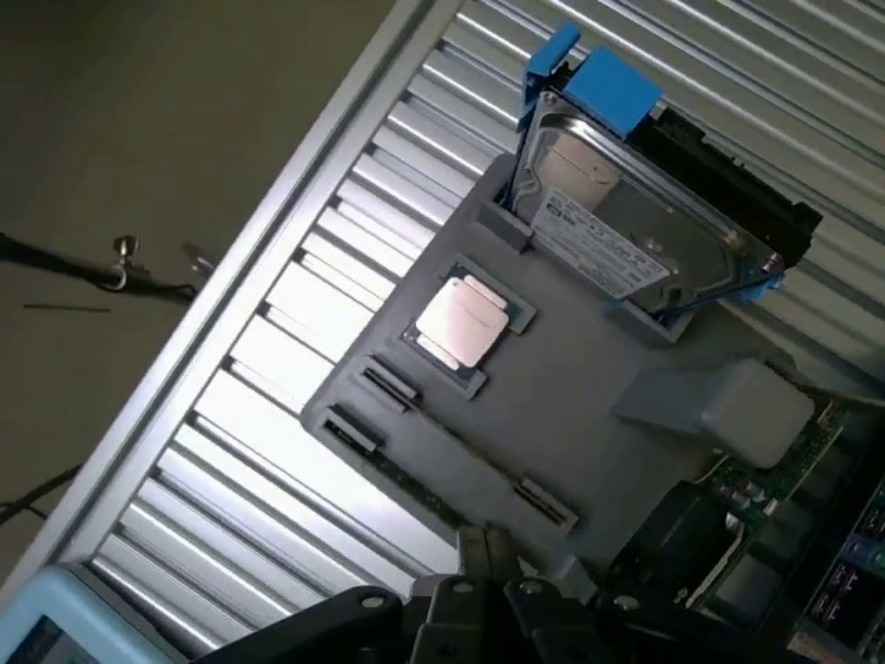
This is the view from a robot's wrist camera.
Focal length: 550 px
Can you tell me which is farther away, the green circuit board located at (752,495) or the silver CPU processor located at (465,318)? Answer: silver CPU processor
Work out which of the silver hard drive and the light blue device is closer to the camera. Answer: silver hard drive
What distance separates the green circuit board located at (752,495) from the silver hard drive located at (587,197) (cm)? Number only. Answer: 15.5
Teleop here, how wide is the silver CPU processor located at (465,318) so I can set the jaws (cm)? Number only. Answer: 4.1
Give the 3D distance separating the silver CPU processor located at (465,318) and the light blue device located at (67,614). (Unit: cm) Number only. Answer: 26.9
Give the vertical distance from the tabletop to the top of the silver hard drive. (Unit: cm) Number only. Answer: 15.4
